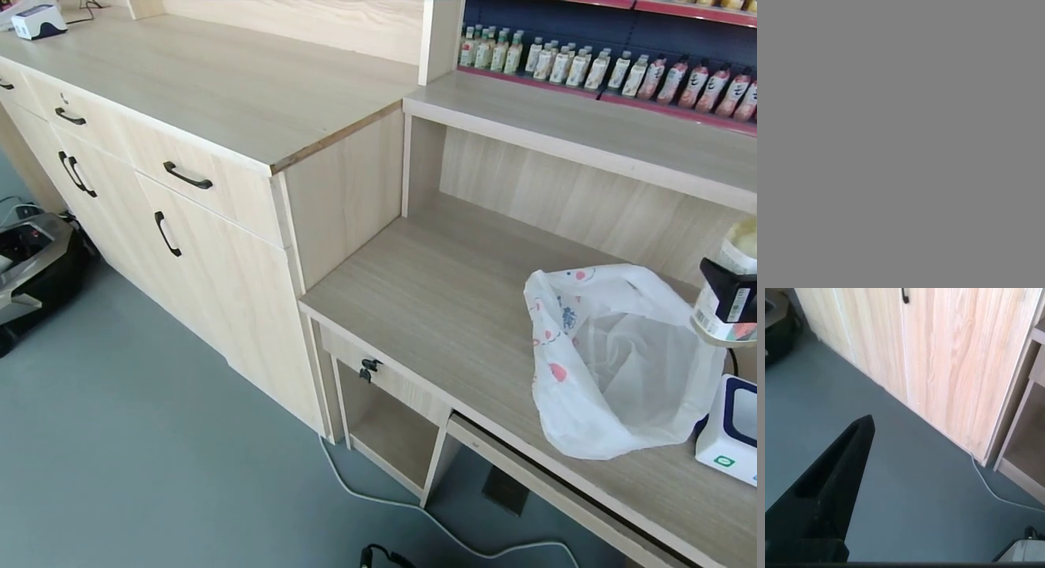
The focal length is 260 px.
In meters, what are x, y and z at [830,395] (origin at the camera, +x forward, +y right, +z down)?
(1.500, -0.399, -0.180)

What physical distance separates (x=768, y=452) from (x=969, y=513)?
37.70 inches

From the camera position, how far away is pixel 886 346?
3.579ft

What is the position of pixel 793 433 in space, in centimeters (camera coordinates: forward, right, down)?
(135.7, -53.5, 2.7)

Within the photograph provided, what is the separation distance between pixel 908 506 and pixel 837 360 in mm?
1066

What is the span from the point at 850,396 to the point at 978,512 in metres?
0.92

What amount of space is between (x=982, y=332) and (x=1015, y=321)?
107mm

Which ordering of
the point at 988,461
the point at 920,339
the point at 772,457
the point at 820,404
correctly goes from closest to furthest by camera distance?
the point at 920,339 → the point at 988,461 → the point at 772,457 → the point at 820,404

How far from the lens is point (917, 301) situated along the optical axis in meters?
0.79

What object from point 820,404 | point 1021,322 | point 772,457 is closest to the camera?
point 1021,322

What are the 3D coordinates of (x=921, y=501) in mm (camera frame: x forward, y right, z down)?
(1066, 73, 308)

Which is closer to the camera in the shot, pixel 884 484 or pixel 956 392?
pixel 956 392

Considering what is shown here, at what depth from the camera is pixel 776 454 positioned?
1.28 m

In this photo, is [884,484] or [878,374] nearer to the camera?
[884,484]

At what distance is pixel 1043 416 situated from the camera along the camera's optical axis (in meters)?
1.12

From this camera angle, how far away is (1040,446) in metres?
1.02

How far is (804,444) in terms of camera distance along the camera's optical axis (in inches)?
51.45

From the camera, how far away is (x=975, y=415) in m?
0.90

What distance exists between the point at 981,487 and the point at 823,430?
2.683 feet

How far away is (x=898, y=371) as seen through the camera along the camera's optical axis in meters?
1.14

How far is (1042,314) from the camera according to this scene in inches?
21.26

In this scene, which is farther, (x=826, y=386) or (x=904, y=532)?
(x=826, y=386)

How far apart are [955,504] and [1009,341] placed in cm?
69.0
